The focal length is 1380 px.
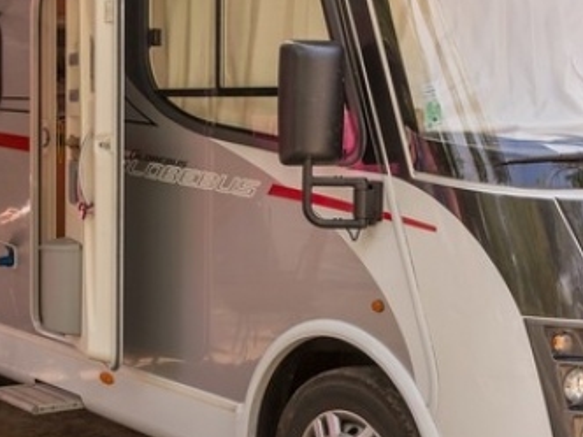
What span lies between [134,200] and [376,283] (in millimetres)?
1306

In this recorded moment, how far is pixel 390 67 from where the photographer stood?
391cm

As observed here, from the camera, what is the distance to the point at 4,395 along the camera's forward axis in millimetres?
5407

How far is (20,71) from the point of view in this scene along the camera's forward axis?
5605 millimetres

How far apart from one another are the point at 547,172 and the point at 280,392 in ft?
4.00

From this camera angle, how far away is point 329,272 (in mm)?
4196

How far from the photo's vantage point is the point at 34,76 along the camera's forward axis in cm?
532

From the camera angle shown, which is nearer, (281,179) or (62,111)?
(281,179)

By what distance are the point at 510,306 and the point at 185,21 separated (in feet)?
5.52

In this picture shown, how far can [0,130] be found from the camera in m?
5.76

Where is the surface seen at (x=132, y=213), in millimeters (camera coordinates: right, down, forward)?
(-583, -19, 5035)

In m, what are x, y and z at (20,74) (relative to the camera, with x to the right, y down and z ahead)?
(-1.12, -0.59, 5.61)

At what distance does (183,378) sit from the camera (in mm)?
4834

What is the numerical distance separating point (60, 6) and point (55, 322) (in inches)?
49.3

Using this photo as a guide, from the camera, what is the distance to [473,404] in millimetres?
3754

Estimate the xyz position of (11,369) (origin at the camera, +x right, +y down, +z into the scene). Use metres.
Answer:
(-1.20, 0.65, 5.85)

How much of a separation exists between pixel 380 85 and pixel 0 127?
2.35 metres

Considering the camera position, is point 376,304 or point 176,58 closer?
point 376,304

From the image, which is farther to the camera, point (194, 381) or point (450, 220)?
point (194, 381)

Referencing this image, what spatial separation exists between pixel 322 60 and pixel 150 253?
1.41 meters

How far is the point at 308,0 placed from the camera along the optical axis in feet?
13.8
